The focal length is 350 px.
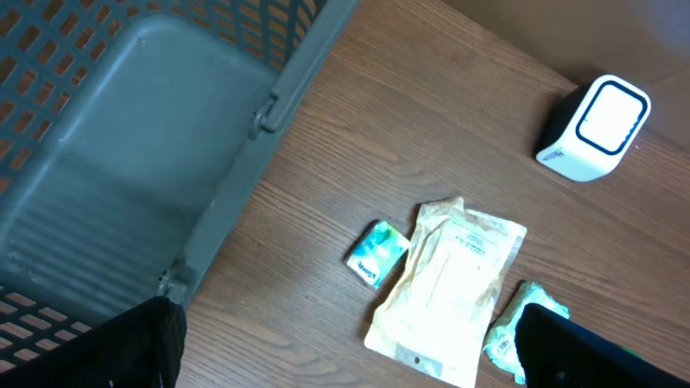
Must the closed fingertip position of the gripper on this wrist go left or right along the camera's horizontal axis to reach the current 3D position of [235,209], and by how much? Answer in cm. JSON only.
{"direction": "left", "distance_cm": 5.8}

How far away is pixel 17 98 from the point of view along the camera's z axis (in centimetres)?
33.6

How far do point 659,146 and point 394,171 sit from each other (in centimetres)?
44.4

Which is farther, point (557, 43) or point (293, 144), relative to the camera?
point (557, 43)

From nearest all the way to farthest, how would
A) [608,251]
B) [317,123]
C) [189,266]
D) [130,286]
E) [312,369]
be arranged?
[189,266] < [130,286] < [312,369] < [317,123] < [608,251]

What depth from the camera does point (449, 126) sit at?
508 mm

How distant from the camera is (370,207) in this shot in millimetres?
475

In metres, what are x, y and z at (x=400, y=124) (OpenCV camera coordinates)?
(0.077, -0.100, 0.498)

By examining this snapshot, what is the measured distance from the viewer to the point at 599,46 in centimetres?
47.6

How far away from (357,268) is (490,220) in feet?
0.652

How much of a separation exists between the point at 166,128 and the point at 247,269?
0.654 ft

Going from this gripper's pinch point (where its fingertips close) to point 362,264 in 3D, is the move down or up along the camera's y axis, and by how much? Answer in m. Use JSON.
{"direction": "down", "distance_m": 0.052}

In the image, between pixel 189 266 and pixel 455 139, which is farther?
pixel 455 139

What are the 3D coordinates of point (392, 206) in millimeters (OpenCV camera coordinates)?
(64, 15, 480)

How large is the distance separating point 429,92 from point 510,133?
13.7 centimetres

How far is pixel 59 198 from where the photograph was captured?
1.285 ft

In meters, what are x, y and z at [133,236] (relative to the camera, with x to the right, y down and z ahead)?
(-0.248, 0.048, 0.404)

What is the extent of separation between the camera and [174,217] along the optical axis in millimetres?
414

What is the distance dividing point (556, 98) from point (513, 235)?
0.237 m

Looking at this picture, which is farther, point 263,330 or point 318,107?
point 318,107

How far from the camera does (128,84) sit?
41.8 centimetres

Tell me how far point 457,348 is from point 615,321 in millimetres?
259

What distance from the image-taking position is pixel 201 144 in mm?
428

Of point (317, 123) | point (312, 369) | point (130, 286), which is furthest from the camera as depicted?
point (317, 123)

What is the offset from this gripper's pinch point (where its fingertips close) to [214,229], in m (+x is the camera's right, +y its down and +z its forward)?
(-0.068, -0.016, 0.087)

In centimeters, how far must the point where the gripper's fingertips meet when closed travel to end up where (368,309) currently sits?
38.1

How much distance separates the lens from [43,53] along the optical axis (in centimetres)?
34.6
